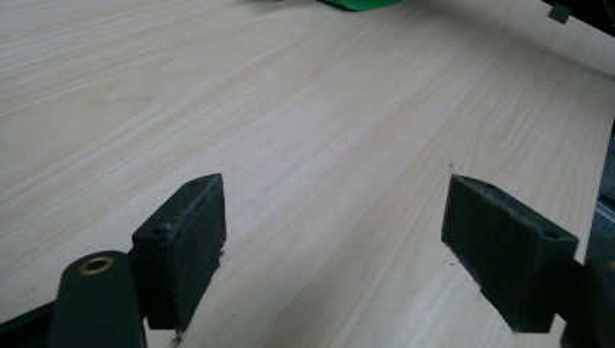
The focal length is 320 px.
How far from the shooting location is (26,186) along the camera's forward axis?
0.14 metres

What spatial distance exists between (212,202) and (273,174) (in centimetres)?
7.9

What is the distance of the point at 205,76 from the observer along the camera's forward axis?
195 millimetres

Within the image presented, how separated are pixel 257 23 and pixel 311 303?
7.94 inches

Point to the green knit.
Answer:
(361, 5)

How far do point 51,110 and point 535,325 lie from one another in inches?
8.39

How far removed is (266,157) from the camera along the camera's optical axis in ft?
0.56

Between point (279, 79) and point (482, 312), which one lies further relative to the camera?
point (279, 79)

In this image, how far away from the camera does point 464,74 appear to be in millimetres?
255

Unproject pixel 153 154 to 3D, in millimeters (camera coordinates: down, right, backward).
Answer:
(-10, -78, -157)

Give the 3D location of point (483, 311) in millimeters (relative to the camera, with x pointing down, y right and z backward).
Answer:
(64, 82, -146)

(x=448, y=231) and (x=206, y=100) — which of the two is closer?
(x=448, y=231)

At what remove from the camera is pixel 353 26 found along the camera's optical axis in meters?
0.26

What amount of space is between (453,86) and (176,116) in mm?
202

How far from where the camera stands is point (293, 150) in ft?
0.58

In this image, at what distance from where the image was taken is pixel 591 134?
0.24 metres

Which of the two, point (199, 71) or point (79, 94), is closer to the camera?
point (79, 94)

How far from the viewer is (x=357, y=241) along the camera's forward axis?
15.3 centimetres
